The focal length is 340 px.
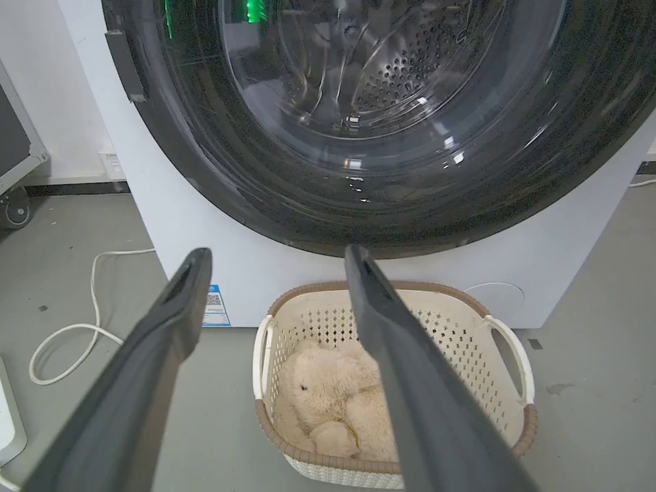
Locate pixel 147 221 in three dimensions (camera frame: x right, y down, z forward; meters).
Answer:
(-0.244, -0.034, 0.429)

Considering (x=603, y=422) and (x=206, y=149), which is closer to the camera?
(x=206, y=149)

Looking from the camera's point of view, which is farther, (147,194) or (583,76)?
(147,194)

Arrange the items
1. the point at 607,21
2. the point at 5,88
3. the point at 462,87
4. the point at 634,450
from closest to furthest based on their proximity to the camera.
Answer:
1. the point at 607,21
2. the point at 462,87
3. the point at 634,450
4. the point at 5,88

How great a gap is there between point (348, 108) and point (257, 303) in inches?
12.88

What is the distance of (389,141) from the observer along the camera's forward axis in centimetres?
40.8

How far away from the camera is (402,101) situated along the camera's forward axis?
385 mm

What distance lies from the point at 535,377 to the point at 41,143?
4.474 ft

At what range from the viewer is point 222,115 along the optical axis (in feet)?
1.089

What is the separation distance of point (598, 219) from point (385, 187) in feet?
0.916

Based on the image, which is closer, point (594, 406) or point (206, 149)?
point (206, 149)

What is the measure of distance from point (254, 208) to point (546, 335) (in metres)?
0.557

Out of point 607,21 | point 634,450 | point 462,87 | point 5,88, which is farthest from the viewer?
point 5,88

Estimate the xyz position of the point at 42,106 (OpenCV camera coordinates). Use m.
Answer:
(-0.824, -0.403, 0.847)

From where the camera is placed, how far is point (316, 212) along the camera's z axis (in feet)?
1.265

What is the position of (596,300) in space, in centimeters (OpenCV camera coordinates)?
(50.6, 10.3, 67.8)

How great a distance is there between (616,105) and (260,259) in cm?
41.6

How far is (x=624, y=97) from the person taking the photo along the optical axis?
303 millimetres

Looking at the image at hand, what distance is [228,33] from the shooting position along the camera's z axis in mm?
310

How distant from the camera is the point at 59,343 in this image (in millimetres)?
594

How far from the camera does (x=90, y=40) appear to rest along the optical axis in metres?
0.288

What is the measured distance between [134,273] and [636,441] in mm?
935

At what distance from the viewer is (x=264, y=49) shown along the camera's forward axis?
0.330 meters
